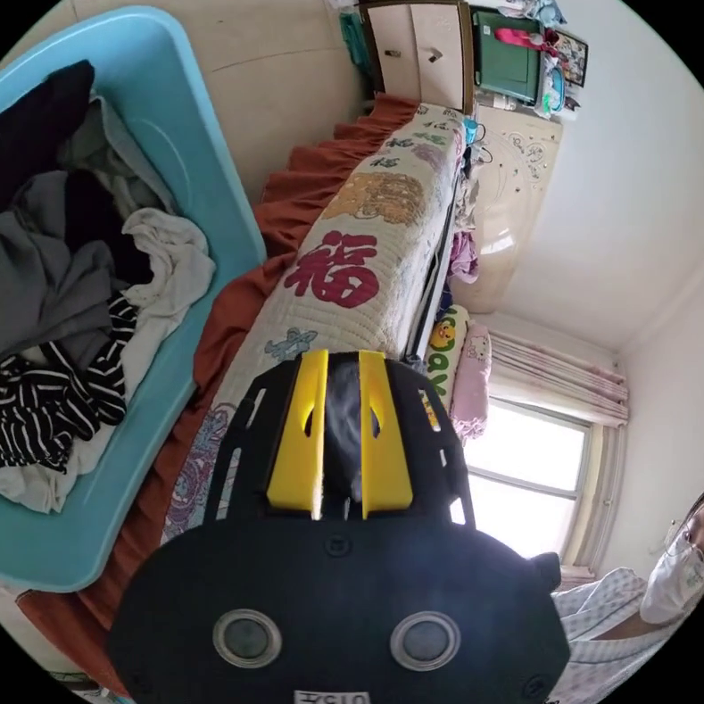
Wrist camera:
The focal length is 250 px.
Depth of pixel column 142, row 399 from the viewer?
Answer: 275 millimeters
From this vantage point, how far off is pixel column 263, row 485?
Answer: 63 millimeters
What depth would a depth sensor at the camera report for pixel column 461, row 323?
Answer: 1992 millimeters
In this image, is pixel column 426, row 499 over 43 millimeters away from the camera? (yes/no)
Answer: yes
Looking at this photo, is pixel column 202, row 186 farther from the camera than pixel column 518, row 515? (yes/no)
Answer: no
